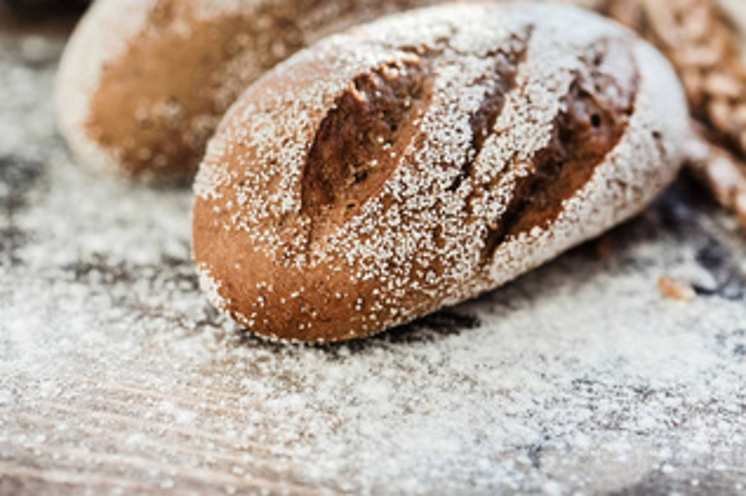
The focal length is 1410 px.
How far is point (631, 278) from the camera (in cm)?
39.2
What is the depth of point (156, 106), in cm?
42.0
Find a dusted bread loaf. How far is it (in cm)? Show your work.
Location: (429, 163)
Edges: (194, 248), (669, 74)
Apparent size = √((669 − 194)² + (248 − 74)²) = 506 px
Actual size ≈ 13.0 cm
Distance = focal length × actual size ÷ apparent size = 1410 × 13.0 ÷ 506 = 36.2 cm
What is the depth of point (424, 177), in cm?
35.4
